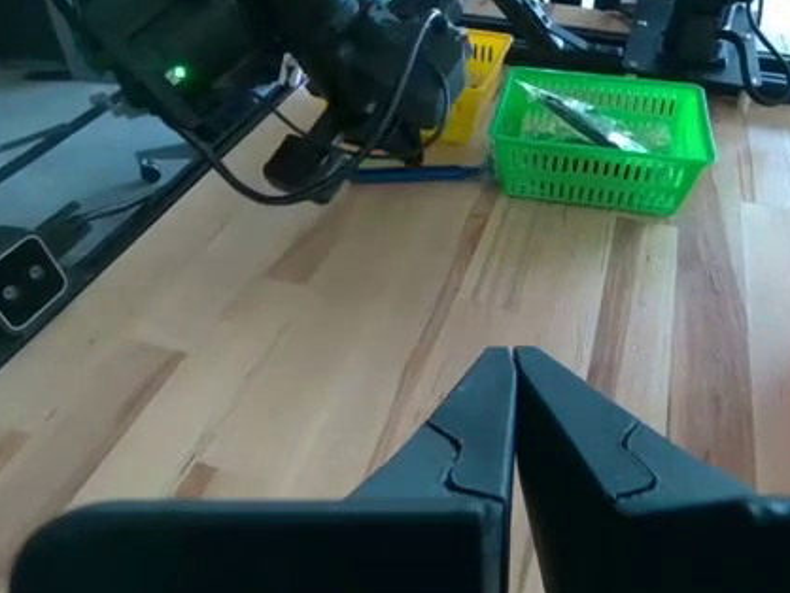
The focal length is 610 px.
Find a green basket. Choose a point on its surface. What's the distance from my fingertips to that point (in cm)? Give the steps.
Where the fingertips would meet: pixel (520, 366), depth ≈ 10.9 cm
Green basket: pixel (586, 174), depth ≈ 43.4 cm
Forward = object depth - fingertip depth = 43.4 - 10.9 = 32.5 cm
Right of the fingertips ≈ 7.9 cm
Down from the fingertips ≈ -8.1 cm
Total distance = sqrt(forward^2 + right^2 + down^2) = sqrt(32.5^2 + 7.9^2 + (-8.1)^2) = 34.4 cm
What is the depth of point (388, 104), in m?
0.371
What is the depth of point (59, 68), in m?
2.490
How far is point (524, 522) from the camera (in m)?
0.280
